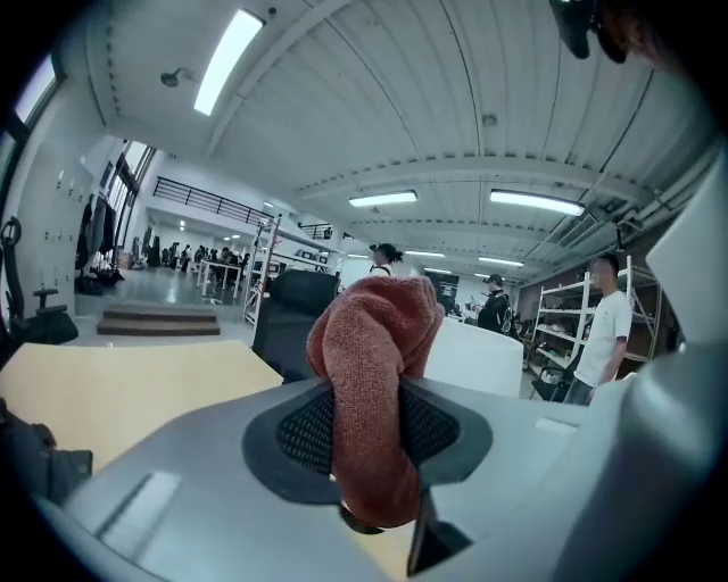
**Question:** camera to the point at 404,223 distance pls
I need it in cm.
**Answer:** 410.0 centimeters or so.

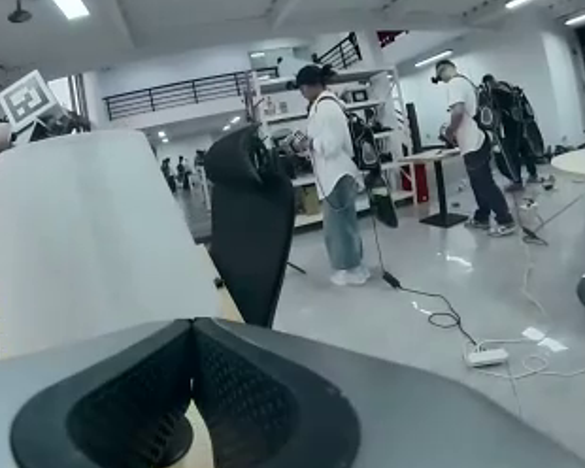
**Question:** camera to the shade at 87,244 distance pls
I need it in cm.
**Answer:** 15.5 centimeters or so.

